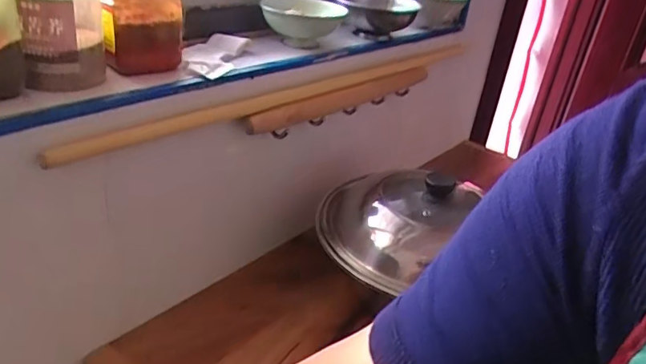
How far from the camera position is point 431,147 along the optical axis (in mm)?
1226

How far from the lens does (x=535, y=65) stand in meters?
2.26

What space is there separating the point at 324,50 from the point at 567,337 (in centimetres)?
65.3

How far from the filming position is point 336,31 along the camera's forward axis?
0.80m

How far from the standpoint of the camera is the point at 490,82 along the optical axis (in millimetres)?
1318

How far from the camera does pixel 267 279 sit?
0.80 meters

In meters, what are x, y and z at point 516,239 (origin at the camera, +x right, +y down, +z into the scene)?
(0.083, 0.025, 0.220)

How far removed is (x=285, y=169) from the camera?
786 mm

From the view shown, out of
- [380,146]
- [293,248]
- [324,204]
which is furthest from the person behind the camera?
[380,146]

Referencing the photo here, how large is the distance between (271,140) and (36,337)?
1.226ft

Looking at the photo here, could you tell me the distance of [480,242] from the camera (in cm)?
24.1

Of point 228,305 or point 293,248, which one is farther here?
point 293,248

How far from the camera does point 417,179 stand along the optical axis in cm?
81.2

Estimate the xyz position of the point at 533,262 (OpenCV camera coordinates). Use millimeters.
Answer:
(88, 34, 214)

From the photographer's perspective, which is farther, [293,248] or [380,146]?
[380,146]

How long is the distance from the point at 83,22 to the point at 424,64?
0.61 metres

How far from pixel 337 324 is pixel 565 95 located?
71.70 inches

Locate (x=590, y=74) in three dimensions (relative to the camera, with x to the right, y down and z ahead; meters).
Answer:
(1.093, -0.441, 2.096)

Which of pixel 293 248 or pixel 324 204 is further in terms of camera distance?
pixel 293 248

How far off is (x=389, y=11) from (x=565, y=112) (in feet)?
5.08

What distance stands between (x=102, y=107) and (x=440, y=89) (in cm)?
74.0

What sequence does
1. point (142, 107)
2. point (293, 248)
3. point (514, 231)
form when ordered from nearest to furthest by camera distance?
1. point (514, 231)
2. point (142, 107)
3. point (293, 248)

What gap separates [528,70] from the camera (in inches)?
89.10
